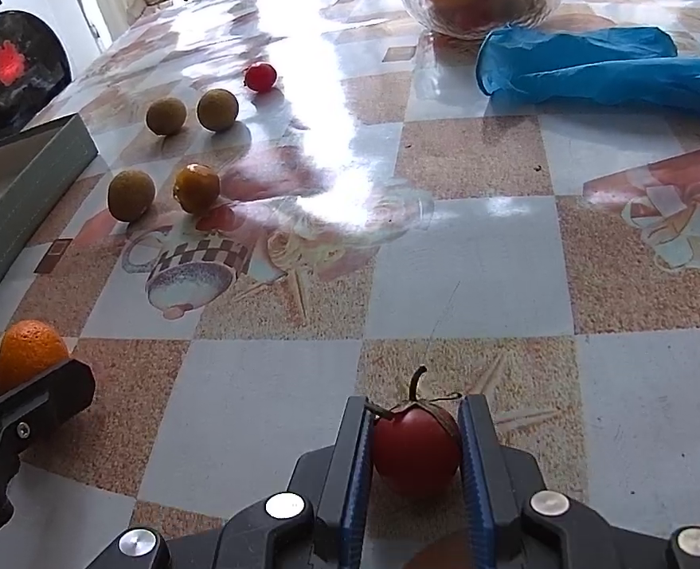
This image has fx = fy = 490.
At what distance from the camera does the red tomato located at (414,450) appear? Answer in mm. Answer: 104mm.
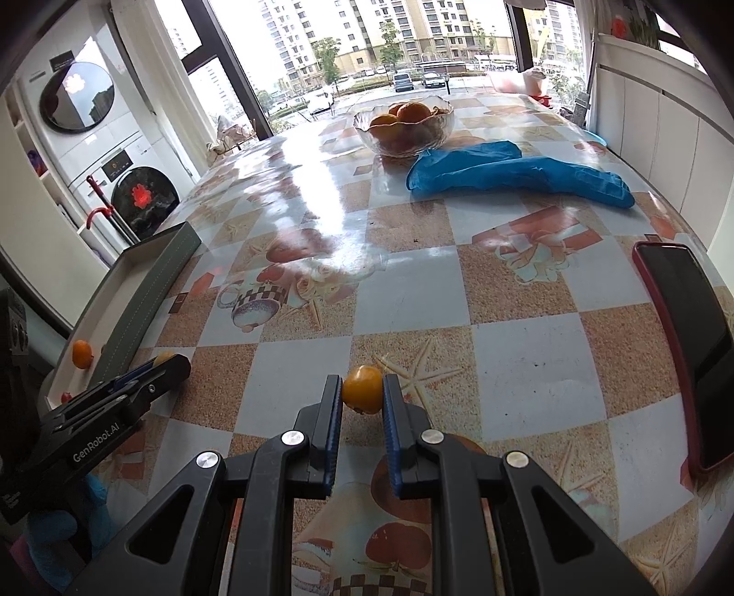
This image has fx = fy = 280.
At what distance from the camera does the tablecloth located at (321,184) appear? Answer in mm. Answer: 302mm.
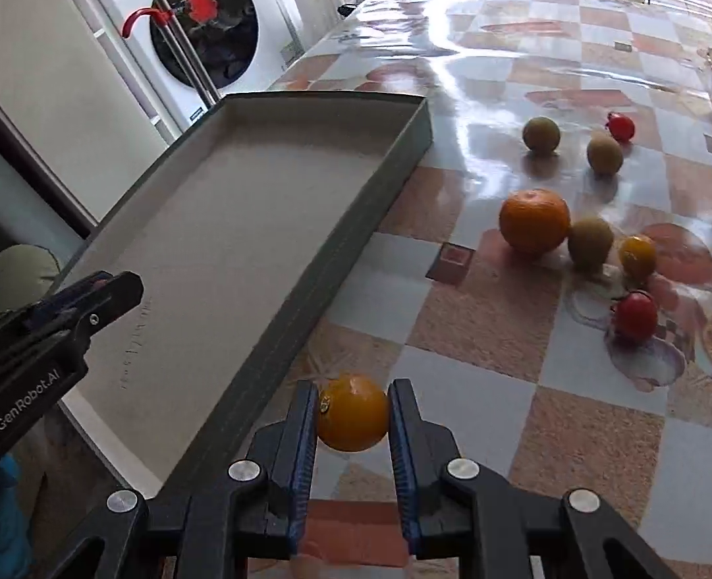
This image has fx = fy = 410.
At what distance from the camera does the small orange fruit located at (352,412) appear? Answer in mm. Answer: 110mm.
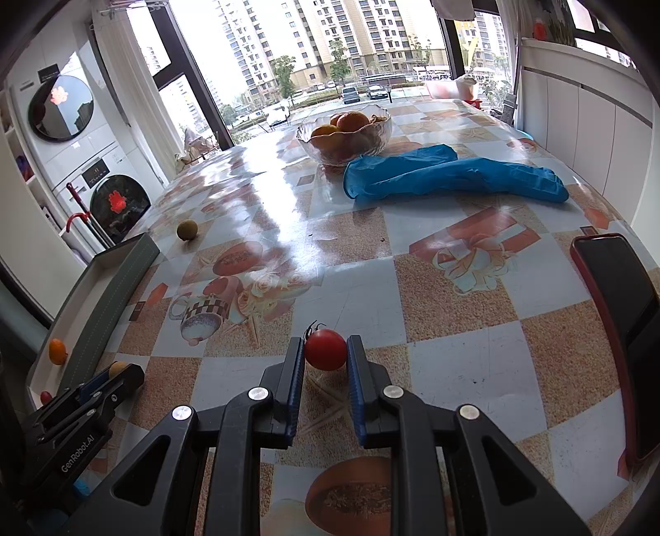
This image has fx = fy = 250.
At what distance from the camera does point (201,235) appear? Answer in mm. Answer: 282mm.
